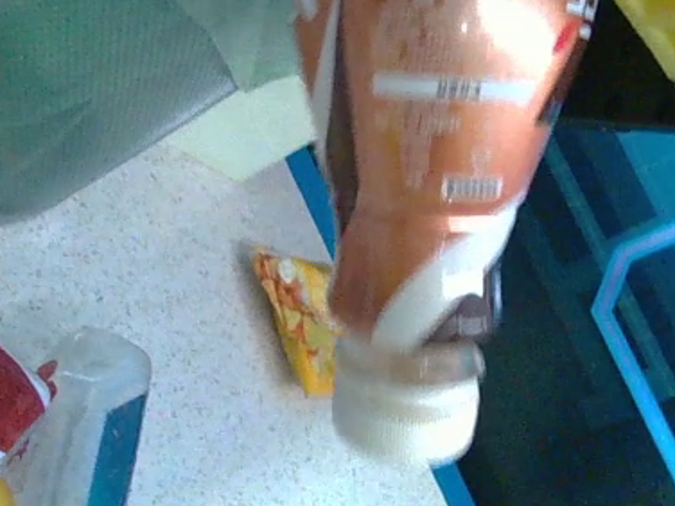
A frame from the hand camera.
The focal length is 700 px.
Judging by depth only, is the spot at (210,476) nearer to the viewer than the spot at (236,122)? Answer: Yes
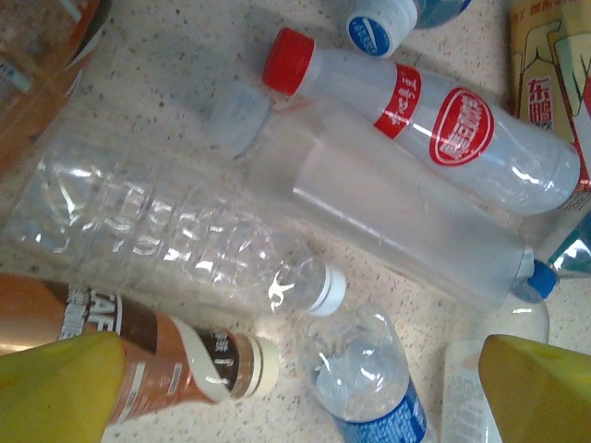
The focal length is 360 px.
Judging by depth only, is the spot at (52,212) nearer to the viewer than the spot at (394,291)? Answer: Yes
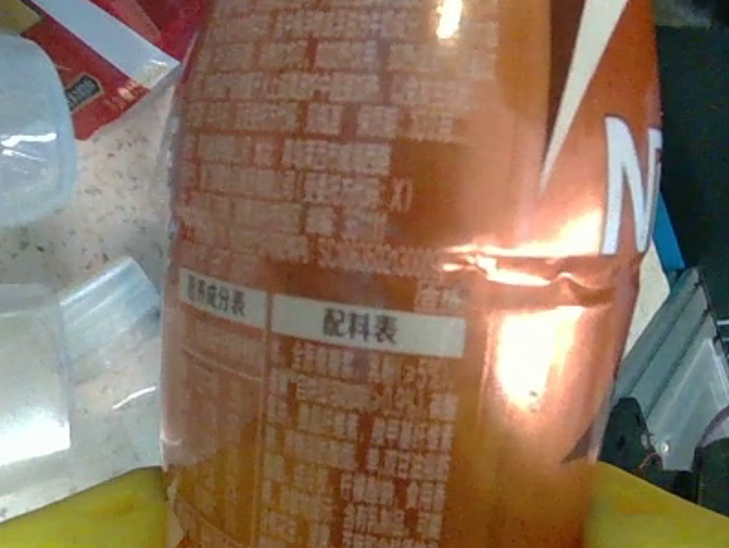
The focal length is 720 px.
Judging by depth only, is the spot at (59,504) nearer to the viewer than the spot at (385,266)? Answer: No
